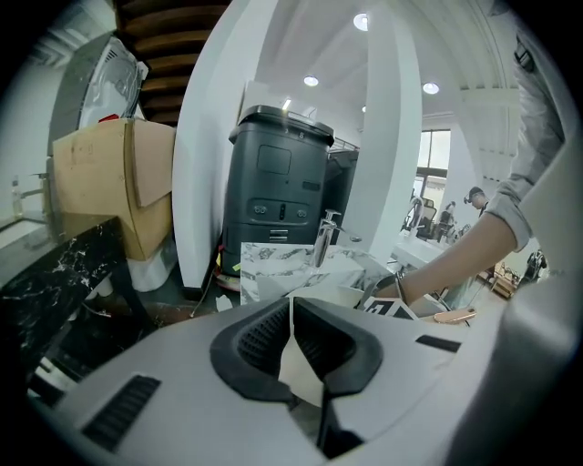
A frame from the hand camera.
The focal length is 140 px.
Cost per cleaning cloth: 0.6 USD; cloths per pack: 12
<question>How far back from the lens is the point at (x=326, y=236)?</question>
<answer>38.9 cm</answer>
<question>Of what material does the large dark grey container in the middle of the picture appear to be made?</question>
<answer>Plastic</answer>
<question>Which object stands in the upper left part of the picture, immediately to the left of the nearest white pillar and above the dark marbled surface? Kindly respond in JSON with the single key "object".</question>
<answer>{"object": "cardboard box"}</answer>
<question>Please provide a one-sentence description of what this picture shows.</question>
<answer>A wide-angle view from behind a black-jawed gripper shows a bright indoor space with white pillars, a large dark grey container, a cardboard box, marble-patterned surfaces and a person's arm reaching in from the right.</answer>
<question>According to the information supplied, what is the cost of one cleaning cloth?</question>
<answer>0.6 USD</answer>
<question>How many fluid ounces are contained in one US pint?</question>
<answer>One US pint contains 16 US fluid ounces.</answer>
